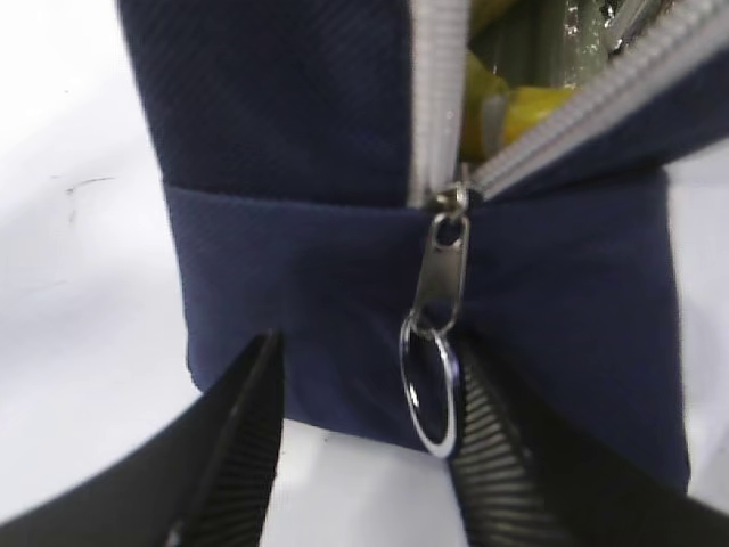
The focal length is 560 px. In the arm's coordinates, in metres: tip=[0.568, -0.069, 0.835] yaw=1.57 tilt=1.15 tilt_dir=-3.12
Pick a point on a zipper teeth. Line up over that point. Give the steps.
Zipper teeth: at (691, 33)
Going straight down, the gripper lands at: (364, 398)
Offset right in the picture ≈ 0.042 m
Offset up in the picture ≈ -0.001 m
Picture right, in the arm's axes = (cos(yaw), sin(yaw)) = (cos(1.57), sin(1.57)) = (0.001, 1.000)
Picture up, in the arm's axes = (-sin(yaw), cos(yaw)) = (-1.000, 0.001)
Move = offset right × picture right + offset up × picture up = 0.042 × (0.001, 1.000) + (-0.001) × (-1.000, 0.001) = (0.001, 0.042) m
Goal = tip + move = (0.568, -0.069) + (0.001, 0.042) = (0.569, -0.027) m
Distance to move = √(0.001² + 0.042²) = 0.042 m
Lined up before the move (within 0.02 m)? 0.042 ≥ 0.02, so no
